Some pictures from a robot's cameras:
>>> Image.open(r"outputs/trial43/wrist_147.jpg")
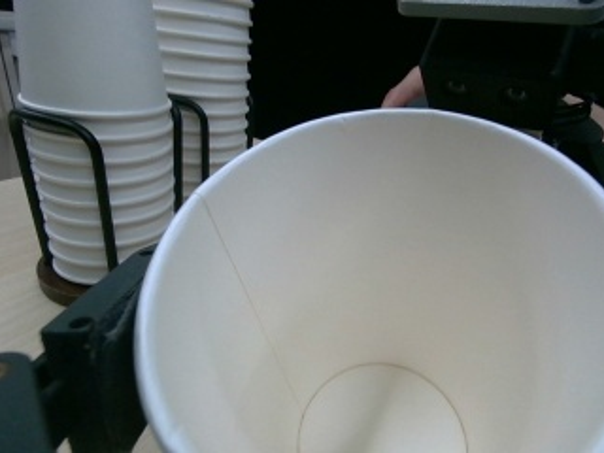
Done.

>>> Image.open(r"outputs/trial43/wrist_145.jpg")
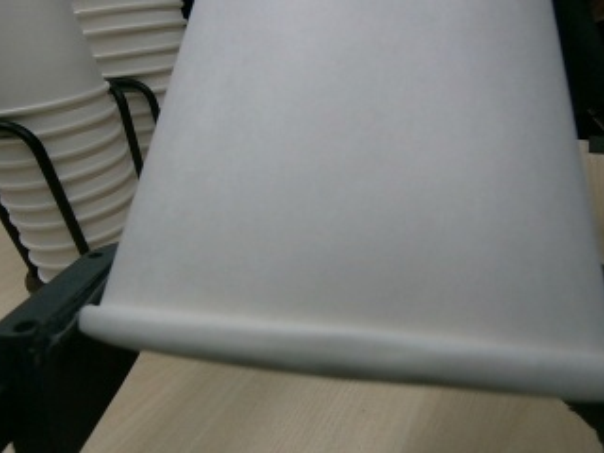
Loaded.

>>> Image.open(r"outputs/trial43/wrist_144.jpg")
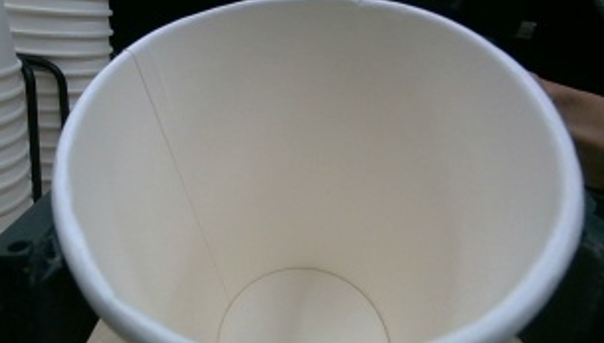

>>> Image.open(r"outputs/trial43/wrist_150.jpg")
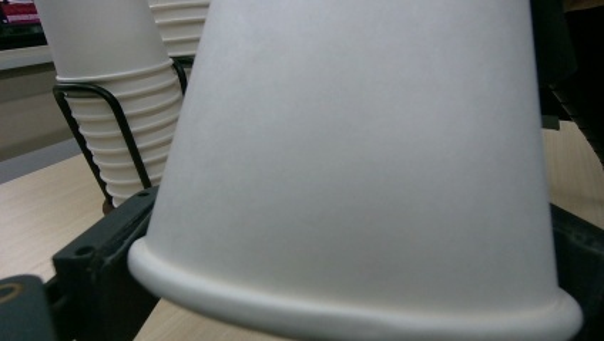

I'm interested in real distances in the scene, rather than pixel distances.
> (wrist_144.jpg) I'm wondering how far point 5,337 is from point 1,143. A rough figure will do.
230 mm
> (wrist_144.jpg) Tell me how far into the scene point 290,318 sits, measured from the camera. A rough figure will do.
138 mm
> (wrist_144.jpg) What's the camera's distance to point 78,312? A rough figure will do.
73 mm
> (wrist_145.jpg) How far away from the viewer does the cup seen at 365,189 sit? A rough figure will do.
57 mm
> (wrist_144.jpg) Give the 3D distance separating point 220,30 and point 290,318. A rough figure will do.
90 mm
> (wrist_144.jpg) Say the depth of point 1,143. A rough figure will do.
242 mm
